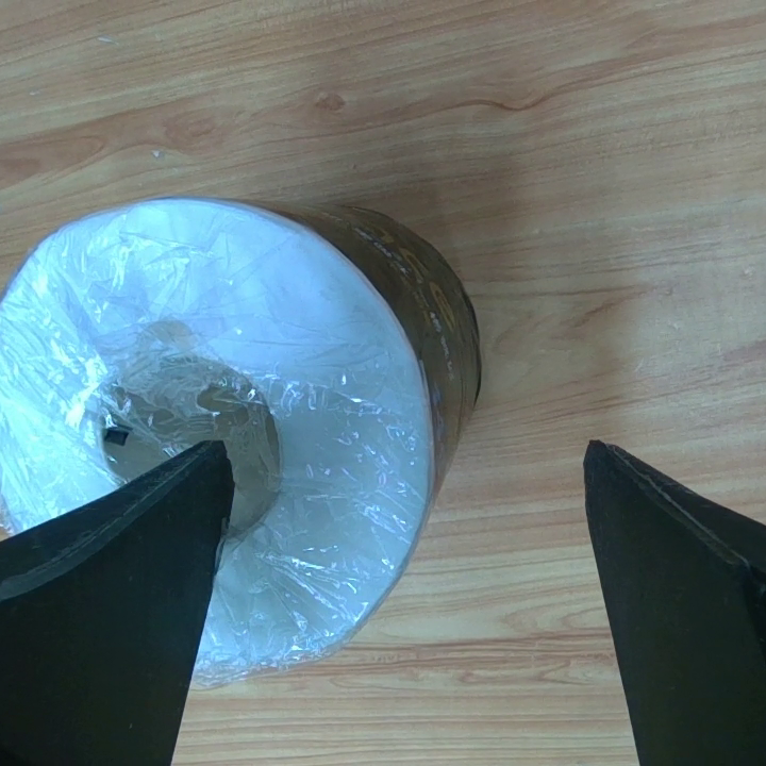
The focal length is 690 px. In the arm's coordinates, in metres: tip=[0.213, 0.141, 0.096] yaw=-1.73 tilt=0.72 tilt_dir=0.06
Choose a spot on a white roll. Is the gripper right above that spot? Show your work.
White roll: at (192, 326)
Spot straight below the gripper: (405, 459)
Offset right in the image ≈ -0.034 m
Offset up in the image ≈ 0.031 m
Image right, in the arm's axes = (cos(yaw), sin(yaw)) = (cos(-1.73), sin(-1.73)) = (-0.159, -0.987)
Image up, in the arm's axes = (-sin(yaw), cos(yaw)) = (0.987, -0.159)
Move = offset right * image right + offset up * image up = -0.034 * (-0.159, -0.987) + 0.031 * (0.987, -0.159) = (0.036, 0.029) m
New position = tip + move = (0.213, 0.141) + (0.036, 0.029) = (0.249, 0.170) m
Length of the move = sqrt(0.036^2 + 0.029^2) = 0.046 m
Lined up (within 0.02 m)? 0.046 >= 0.02, so no
